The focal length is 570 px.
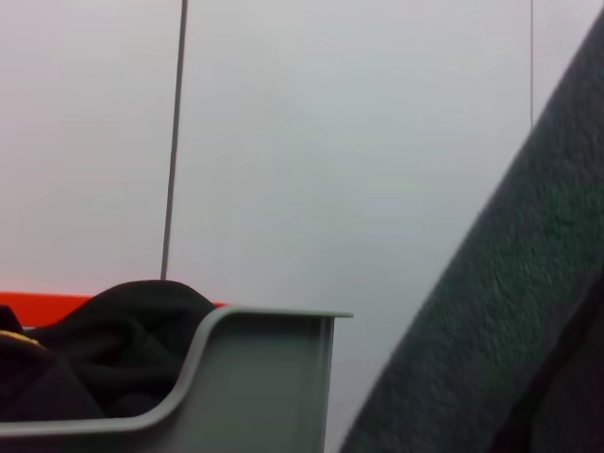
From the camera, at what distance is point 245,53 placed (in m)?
0.46

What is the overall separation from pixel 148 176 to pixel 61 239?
0.07 meters

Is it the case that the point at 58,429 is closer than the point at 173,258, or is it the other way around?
the point at 58,429

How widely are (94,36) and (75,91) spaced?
44mm

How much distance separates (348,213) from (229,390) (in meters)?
0.30

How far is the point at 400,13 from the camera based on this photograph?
0.52 meters

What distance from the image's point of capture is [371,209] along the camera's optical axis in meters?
0.50

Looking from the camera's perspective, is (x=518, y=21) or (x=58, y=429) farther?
(x=518, y=21)

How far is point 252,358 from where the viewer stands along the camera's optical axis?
207 mm

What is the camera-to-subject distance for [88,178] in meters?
0.41

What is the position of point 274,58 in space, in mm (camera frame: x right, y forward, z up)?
(-18, 470, 139)

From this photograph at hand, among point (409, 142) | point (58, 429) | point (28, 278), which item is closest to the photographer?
point (58, 429)

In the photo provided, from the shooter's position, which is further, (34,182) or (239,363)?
(34,182)

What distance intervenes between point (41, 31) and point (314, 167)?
224 mm

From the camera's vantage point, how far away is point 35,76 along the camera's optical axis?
0.40 metres

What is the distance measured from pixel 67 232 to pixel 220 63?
0.566 feet

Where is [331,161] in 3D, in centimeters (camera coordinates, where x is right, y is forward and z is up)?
(3.0, 48.6, 5.7)

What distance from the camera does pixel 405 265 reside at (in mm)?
512

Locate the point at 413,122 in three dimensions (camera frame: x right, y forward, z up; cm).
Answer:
(10.7, 52.2, 9.7)

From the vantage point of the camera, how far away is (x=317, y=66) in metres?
0.48

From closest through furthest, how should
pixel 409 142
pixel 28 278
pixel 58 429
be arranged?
1. pixel 58 429
2. pixel 28 278
3. pixel 409 142

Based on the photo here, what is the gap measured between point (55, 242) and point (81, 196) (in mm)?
36

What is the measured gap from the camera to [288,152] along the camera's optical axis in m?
0.47
